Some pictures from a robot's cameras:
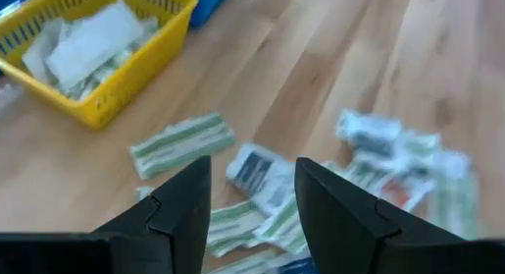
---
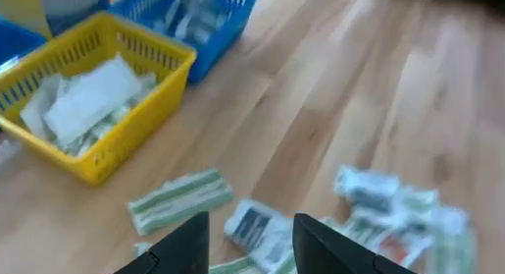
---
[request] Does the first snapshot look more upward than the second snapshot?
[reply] no
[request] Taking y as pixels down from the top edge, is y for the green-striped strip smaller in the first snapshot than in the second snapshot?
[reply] yes
